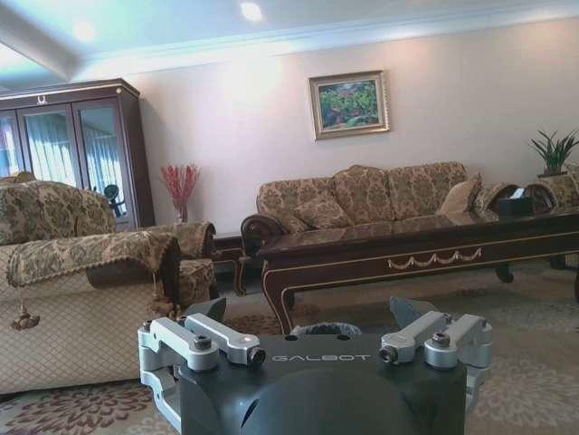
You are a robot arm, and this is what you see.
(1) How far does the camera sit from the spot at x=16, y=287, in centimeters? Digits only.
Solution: 136.5
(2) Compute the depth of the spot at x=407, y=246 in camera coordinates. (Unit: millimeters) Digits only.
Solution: 1739
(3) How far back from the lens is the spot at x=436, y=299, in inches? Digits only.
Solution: 89.9
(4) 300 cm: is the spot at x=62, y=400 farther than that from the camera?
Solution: no
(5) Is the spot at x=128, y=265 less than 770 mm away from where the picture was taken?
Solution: no
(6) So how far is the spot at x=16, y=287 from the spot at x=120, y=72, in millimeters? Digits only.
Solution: 3111
